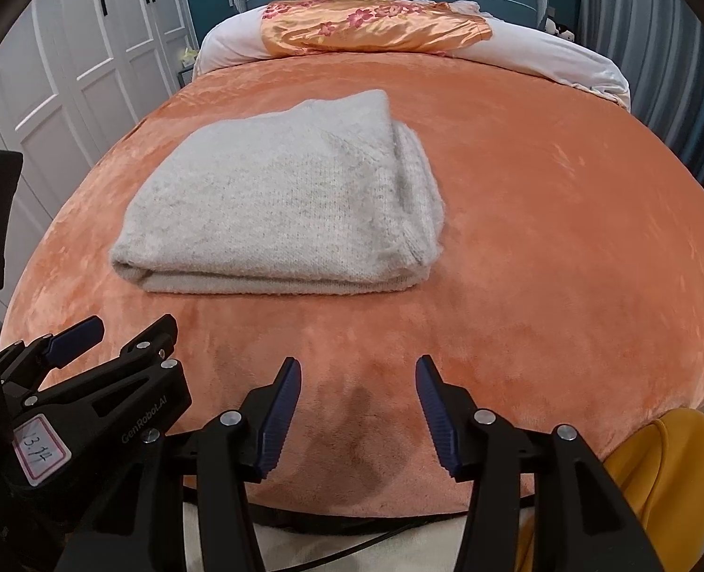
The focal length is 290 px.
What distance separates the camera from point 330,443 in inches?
5.68

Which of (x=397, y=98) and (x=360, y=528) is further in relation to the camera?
(x=397, y=98)

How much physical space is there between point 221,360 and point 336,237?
0.359ft

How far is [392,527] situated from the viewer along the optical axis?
0.122 metres

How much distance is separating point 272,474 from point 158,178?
0.749ft

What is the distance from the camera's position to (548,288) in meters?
0.184

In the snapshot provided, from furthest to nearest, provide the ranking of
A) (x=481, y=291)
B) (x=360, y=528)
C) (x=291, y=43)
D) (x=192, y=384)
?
1. (x=291, y=43)
2. (x=481, y=291)
3. (x=192, y=384)
4. (x=360, y=528)

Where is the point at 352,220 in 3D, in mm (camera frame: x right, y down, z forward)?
(0, -41, 177)

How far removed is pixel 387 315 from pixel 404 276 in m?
0.028

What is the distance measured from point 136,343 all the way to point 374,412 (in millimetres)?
130

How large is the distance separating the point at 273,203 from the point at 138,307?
0.502 feet

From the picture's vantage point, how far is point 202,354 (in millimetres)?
176

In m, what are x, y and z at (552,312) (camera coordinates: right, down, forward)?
(0.145, 0.019, 0.173)

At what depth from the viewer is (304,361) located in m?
0.170

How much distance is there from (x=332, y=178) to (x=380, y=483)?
0.622 ft

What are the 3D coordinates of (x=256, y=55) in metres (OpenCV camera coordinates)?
(-0.337, -0.805, 0.733)

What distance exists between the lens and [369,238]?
165mm

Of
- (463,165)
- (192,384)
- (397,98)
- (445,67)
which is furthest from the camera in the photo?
(445,67)

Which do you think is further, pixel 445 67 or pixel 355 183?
pixel 445 67

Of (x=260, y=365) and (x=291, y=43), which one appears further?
(x=291, y=43)

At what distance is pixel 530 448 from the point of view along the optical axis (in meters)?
0.063

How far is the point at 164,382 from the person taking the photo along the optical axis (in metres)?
0.083

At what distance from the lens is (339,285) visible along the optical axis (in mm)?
183
